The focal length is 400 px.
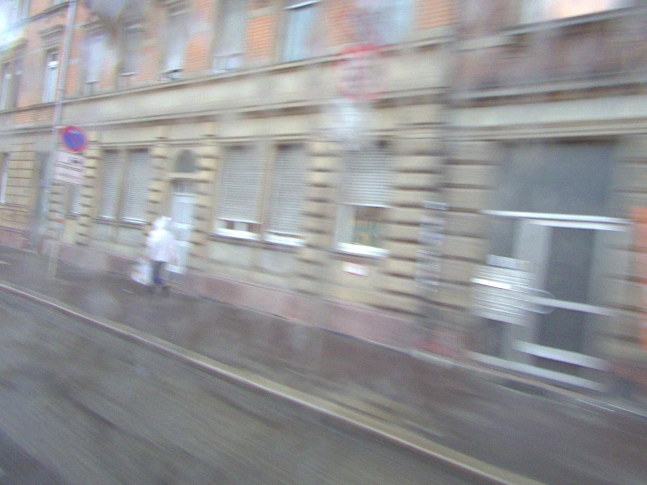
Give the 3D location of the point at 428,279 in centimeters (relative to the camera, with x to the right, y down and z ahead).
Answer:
(165, 56, 618)

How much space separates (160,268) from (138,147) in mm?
4083

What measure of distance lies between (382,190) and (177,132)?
5.82 meters

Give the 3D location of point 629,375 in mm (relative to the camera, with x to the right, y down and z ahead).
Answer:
(3773, 1575, 4709)

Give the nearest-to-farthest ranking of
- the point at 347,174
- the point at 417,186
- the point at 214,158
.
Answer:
the point at 417,186, the point at 347,174, the point at 214,158

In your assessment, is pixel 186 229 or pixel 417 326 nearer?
pixel 417 326

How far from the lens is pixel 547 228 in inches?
221

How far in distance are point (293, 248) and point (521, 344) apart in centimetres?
434

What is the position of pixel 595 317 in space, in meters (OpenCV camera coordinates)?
(3.66, 0.97, 5.16)

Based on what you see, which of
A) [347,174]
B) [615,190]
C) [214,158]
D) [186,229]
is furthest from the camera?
[186,229]

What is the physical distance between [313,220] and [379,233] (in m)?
1.26

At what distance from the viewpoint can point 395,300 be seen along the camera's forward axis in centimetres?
651

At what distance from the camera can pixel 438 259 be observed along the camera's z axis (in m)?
6.21

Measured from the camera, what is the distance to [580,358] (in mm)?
5225

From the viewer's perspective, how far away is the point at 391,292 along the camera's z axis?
6704 millimetres

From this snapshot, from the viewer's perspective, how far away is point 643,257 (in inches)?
187

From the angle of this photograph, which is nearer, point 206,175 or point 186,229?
point 206,175

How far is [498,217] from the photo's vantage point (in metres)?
5.96

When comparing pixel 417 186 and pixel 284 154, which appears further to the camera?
pixel 284 154

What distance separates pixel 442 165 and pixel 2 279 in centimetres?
916

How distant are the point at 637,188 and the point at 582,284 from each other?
136 cm

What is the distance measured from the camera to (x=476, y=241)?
5.91m

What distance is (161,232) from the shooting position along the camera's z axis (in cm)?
880
